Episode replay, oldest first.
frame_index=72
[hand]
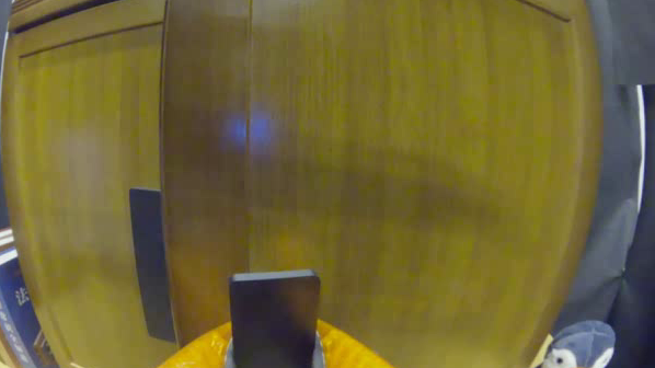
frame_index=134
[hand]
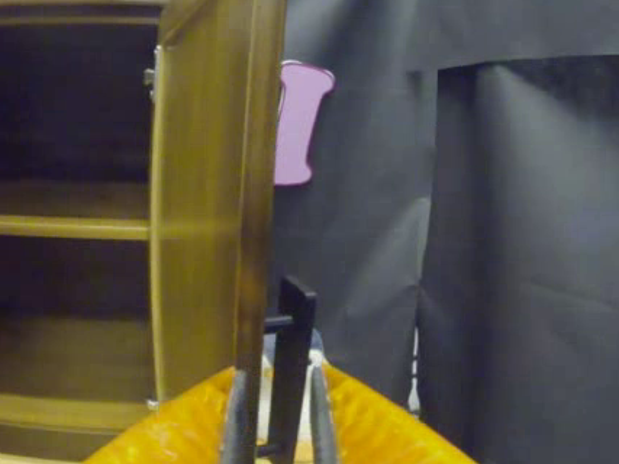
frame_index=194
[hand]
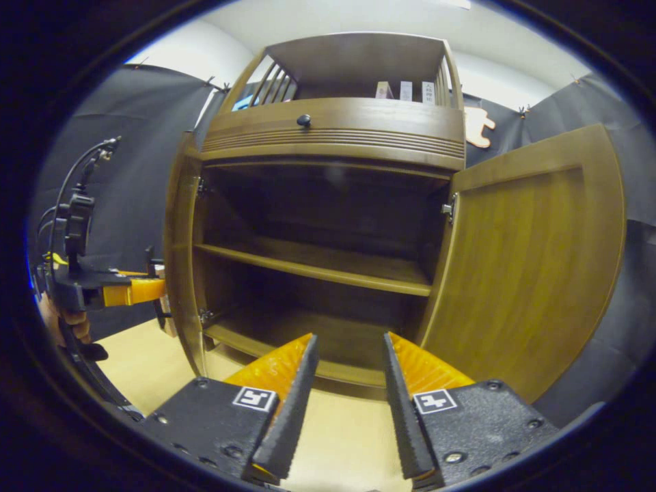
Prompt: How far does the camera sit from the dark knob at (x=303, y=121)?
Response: Approximately 33.2 cm

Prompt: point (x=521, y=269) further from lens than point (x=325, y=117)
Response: No

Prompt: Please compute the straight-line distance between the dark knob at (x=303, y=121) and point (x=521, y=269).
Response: Approximately 40.1 cm

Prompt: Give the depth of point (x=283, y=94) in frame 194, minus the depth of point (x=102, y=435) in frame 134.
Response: 17.9 cm

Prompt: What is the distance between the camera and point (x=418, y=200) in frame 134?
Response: Approximately 120.6 cm

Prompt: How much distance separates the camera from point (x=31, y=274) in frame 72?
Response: Approximately 28.9 cm

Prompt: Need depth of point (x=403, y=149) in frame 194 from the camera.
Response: Approximately 30.8 cm

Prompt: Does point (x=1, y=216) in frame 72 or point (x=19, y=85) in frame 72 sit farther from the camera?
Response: Point (x=1, y=216) in frame 72

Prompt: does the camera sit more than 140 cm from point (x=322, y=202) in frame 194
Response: No

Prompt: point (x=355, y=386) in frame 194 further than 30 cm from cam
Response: Yes

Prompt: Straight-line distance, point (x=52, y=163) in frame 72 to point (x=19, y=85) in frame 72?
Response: Approximately 10.7 cm

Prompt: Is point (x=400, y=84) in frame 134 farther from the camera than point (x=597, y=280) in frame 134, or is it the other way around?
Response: Point (x=400, y=84) in frame 134

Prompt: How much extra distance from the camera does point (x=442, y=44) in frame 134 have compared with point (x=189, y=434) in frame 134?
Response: Approximately 81.1 cm

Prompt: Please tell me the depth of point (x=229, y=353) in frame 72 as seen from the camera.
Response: Approximately 10.7 cm

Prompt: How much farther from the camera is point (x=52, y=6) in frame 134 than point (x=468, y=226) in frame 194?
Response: 6.9 cm

